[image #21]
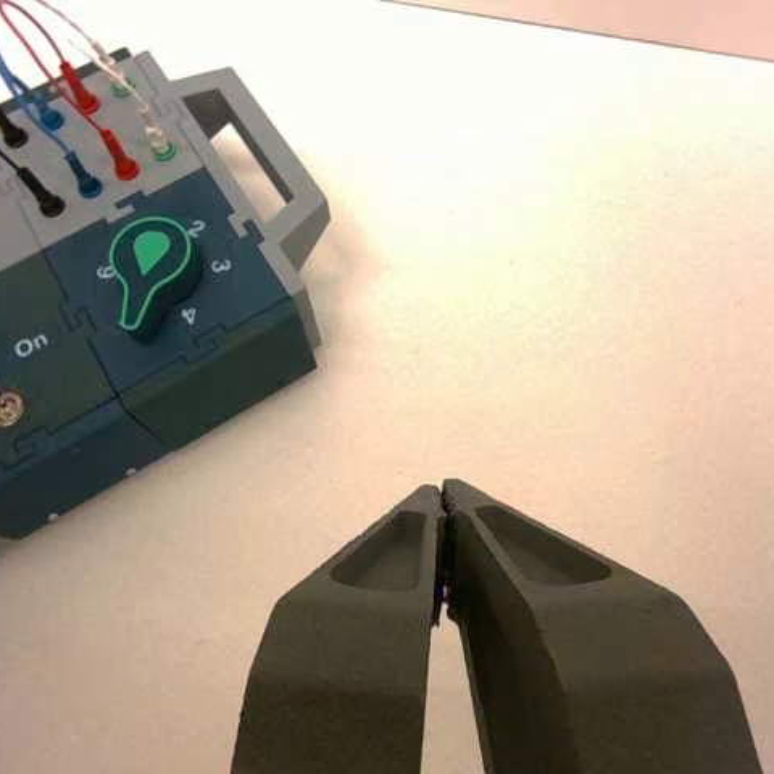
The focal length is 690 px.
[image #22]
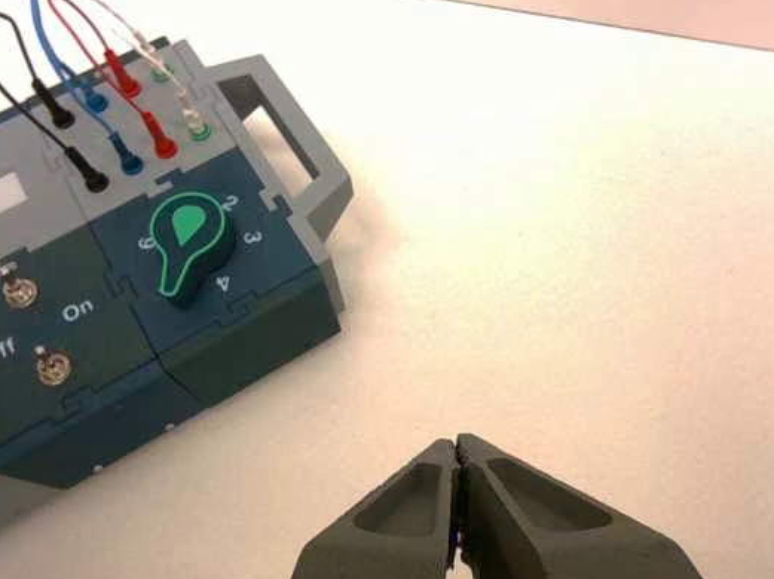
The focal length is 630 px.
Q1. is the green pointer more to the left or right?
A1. left

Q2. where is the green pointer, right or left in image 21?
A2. left

